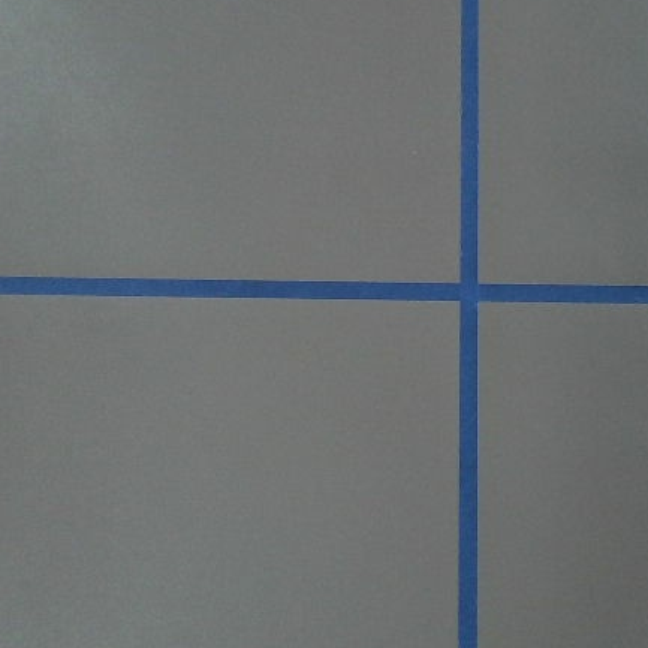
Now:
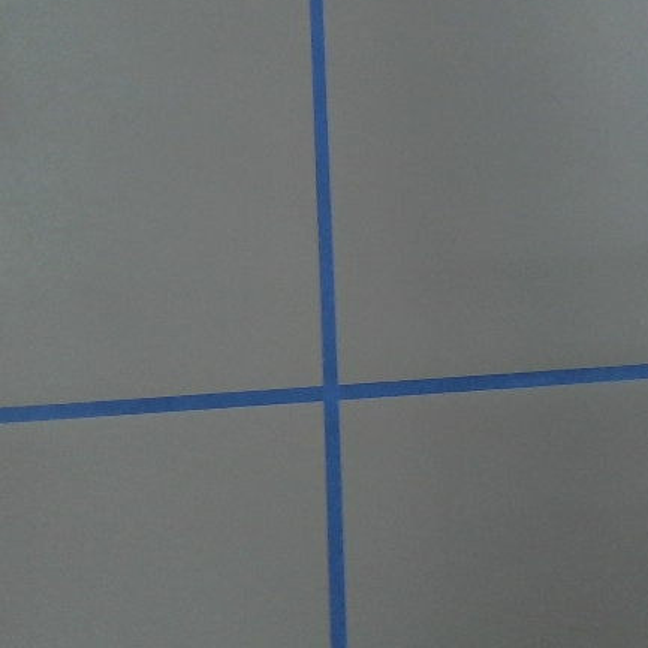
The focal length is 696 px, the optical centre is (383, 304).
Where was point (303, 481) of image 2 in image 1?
[432, 389]
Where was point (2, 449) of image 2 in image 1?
[90, 329]
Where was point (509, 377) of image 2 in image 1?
out of view
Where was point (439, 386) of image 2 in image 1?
[596, 294]
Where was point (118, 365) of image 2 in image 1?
[225, 243]
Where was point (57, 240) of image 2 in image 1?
[156, 90]
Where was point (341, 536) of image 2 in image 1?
[474, 454]
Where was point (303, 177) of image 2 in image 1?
[448, 33]
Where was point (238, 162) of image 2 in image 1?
[372, 10]
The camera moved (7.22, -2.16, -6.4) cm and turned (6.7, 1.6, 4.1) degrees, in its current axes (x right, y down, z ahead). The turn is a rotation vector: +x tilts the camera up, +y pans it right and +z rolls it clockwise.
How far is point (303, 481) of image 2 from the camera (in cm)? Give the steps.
Same point in image 1: (432, 389)
Lens distortion: small
Without the rotation = (432, 389) rotated by (-6.7, -1.6, -4.1) degrees = (422, 470)
Disparity in x = 422 - 303 = 119 px
Pixels from centre = 422 - 383 = 39 px
Depth = (focal length · move right - pixels from centre · move ahead) / disparity = (696 · 7.22 - 39 · (-6.4)) / 119 = (5025.12 - (-249.6)) / 119 = 5274.72 / 119 = 44.3 cm
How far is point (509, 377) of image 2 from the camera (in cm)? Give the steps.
Same point in image 1: out of view, so can't triangulate
Depth by eye ≈ 45.2 cm
